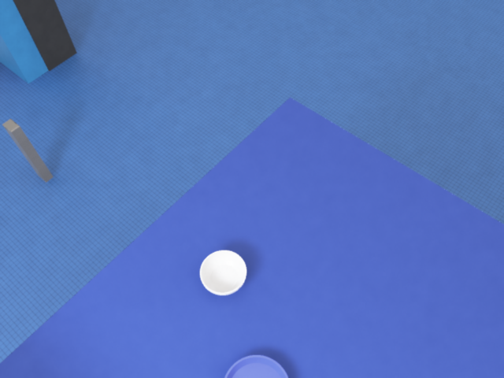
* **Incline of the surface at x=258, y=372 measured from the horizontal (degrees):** 0
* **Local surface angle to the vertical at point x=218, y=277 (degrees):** 90
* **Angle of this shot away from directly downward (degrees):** 33
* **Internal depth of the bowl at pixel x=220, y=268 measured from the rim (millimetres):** 32
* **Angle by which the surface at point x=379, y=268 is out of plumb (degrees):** 90
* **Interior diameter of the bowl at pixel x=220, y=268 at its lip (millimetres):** 96
